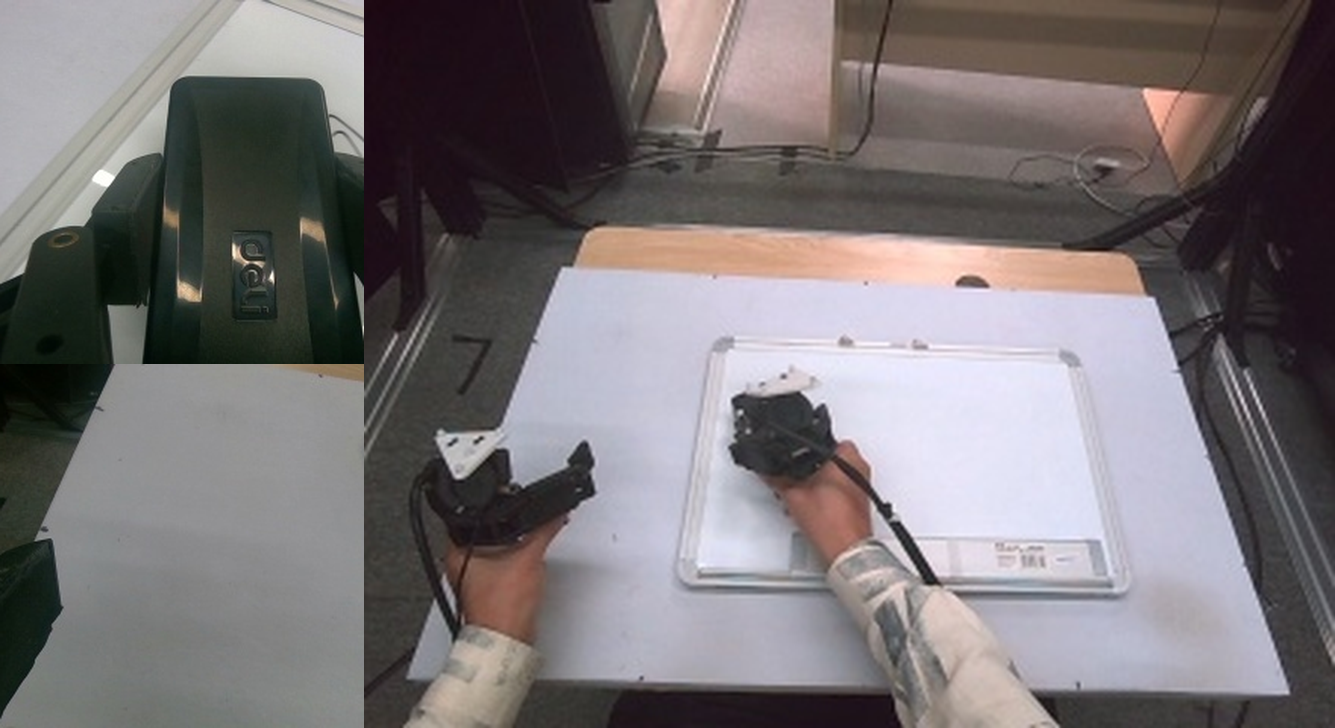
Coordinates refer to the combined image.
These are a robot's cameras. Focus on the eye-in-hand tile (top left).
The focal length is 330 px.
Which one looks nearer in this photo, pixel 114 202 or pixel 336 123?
pixel 114 202

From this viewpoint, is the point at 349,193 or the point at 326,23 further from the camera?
the point at 326,23

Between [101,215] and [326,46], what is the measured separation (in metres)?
0.136

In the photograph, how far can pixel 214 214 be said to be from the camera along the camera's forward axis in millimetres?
78

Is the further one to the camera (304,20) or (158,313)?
(304,20)

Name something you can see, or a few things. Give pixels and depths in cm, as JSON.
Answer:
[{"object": "black whiteboard eraser", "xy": [246, 228], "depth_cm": 7.6}]

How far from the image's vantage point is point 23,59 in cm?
17.7

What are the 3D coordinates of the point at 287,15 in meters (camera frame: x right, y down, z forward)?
(0.053, -0.083, 0.159)

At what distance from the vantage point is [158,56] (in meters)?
0.166

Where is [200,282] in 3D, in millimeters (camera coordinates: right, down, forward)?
(4, 22, 72)

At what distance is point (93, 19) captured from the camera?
0.614 ft

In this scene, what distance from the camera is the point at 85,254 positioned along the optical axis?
0.215ft

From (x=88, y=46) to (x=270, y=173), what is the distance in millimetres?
138

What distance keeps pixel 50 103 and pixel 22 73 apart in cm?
2.7

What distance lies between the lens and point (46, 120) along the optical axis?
6.20 inches

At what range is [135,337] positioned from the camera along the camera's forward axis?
0.324 ft

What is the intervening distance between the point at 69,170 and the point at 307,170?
9.7cm

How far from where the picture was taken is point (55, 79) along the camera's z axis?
0.169 meters
